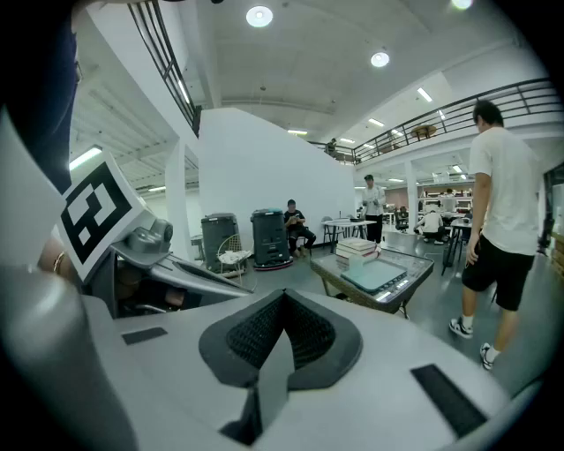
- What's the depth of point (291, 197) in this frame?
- 2.98 m.
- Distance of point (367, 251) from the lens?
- 0.79 m.
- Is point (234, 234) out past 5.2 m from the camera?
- No.
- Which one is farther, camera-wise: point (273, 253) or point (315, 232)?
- Point (315, 232).
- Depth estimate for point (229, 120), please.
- 2.51 m.
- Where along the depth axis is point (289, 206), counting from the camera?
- 2.79 m.
